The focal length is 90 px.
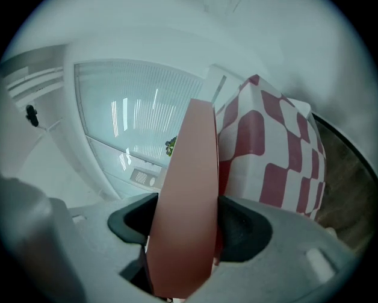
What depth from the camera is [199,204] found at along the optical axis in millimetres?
76

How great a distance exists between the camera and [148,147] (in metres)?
1.06

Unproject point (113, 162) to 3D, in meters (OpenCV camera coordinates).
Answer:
(-1.428, 0.209, 1.431)

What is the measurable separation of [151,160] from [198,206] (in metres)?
1.26

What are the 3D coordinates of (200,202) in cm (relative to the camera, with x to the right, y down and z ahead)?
(1.1, 4.7, 7.7)

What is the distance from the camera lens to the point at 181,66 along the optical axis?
0.48 metres

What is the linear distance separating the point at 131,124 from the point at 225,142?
1.00m

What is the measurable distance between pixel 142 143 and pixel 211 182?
1.11m

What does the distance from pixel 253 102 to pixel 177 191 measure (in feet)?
0.64

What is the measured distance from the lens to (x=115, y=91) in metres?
0.63

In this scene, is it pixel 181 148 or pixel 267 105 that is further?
pixel 267 105

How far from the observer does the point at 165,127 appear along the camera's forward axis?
852mm

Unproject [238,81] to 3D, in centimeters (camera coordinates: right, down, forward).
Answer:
(33.7, -47.3, 48.3)

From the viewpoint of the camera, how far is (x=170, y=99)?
67.4 centimetres

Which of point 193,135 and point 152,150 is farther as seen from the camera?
point 152,150

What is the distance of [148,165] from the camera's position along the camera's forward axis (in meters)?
1.31

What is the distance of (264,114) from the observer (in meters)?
0.14

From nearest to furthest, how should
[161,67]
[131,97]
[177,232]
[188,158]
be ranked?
[177,232]
[188,158]
[161,67]
[131,97]

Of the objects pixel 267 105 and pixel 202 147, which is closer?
pixel 202 147

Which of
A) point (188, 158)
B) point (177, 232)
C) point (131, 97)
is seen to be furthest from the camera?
point (131, 97)

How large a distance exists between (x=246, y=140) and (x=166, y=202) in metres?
0.14

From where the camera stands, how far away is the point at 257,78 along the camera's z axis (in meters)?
0.15

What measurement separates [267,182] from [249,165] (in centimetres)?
4.6
